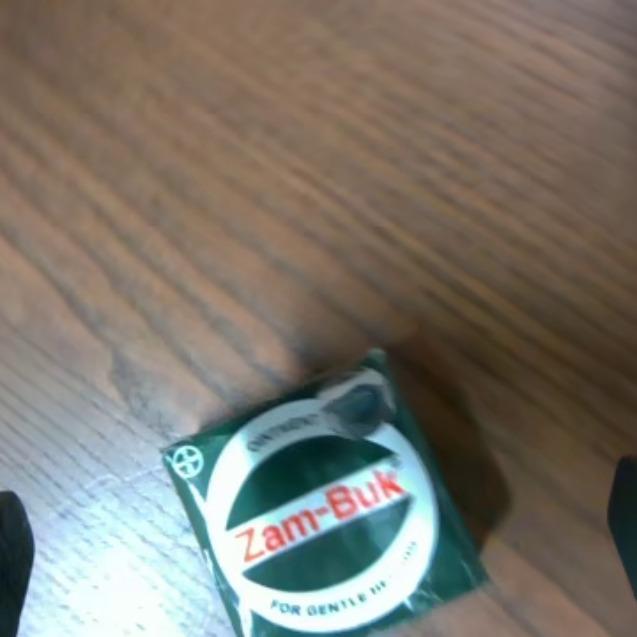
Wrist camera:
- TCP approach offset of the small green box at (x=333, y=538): 3 cm
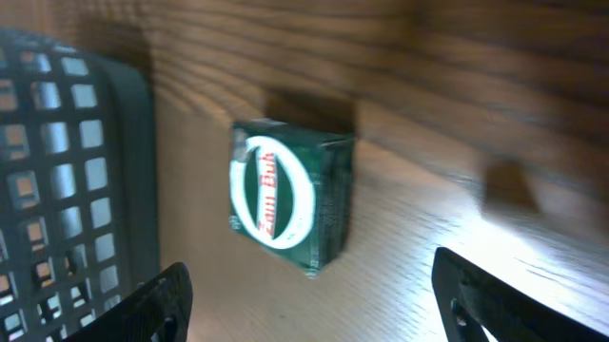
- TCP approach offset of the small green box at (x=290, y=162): 5 cm
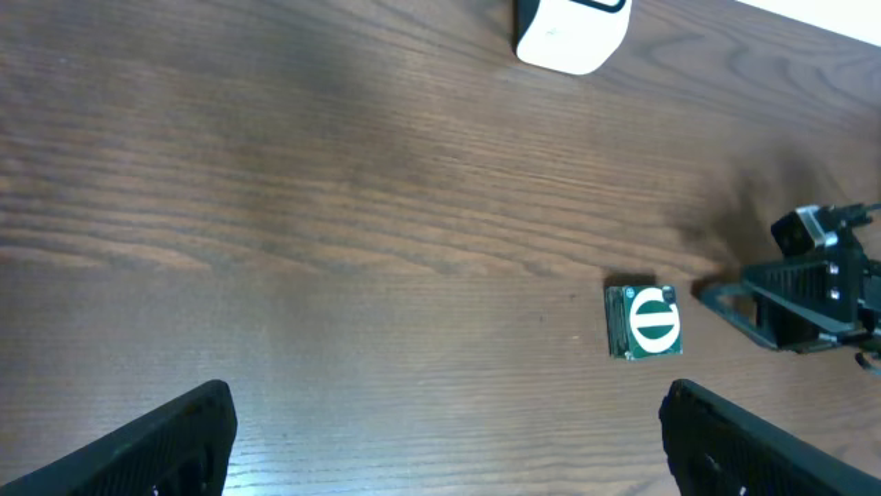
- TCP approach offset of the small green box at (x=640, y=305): 26 cm
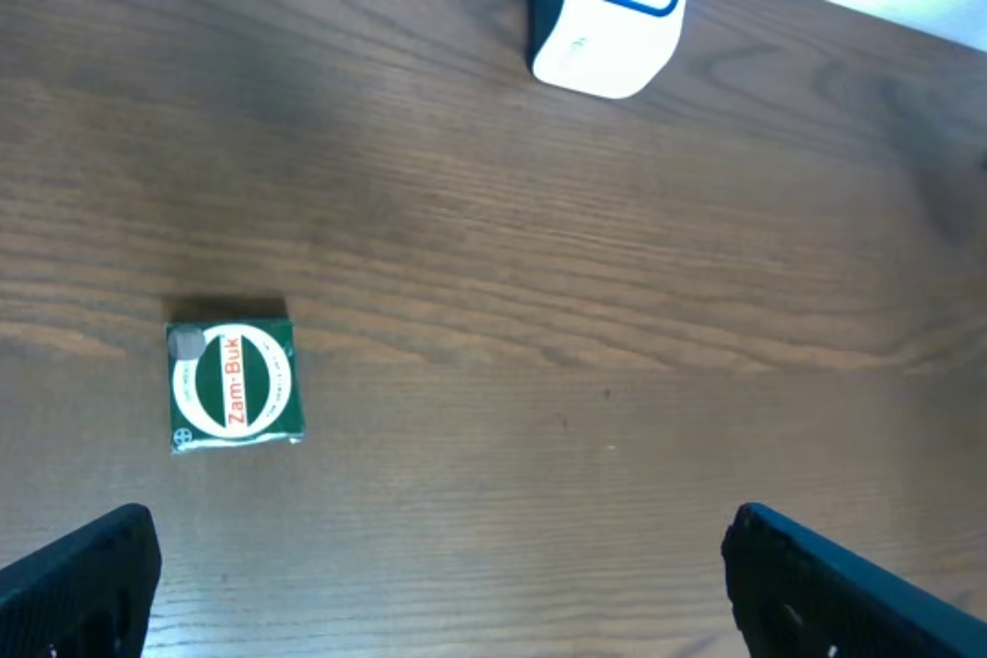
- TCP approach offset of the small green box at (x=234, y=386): 18 cm
